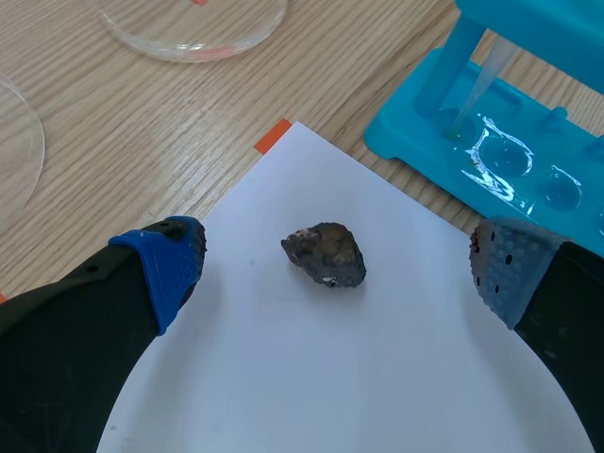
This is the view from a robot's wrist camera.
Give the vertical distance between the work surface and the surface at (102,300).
0.050 m
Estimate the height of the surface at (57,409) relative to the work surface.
0.050 m
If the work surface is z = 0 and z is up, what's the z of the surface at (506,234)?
0.041 m
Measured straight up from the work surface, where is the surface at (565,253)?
0.053 m
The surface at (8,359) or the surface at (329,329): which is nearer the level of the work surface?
The surface at (329,329)
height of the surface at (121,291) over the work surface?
0.046 m
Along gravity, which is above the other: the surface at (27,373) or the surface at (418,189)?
The surface at (27,373)
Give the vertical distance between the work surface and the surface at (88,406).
0.042 m
